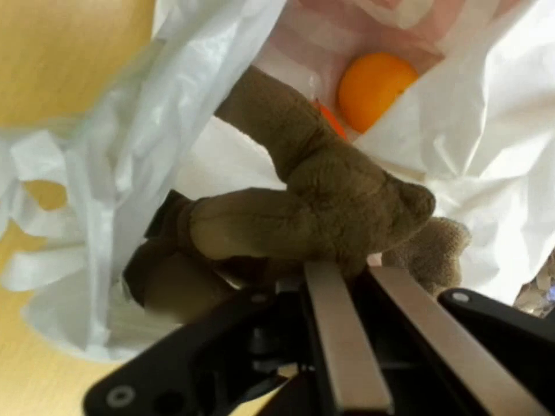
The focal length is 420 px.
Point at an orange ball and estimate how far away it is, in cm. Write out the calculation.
Position in the image: (375, 89)
Edge pixels: (341, 116), (398, 56)
Size in pixels = sqrt((398 - 341)^2 + (116 - 56)^2) = 83 px
Real size: about 7.5 cm
Depth = focal length * real size / size in pixels = 420 * 7.5 / 83 = 38.0 cm
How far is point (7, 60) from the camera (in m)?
0.298
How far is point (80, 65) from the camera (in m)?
0.317
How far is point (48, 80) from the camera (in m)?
0.313
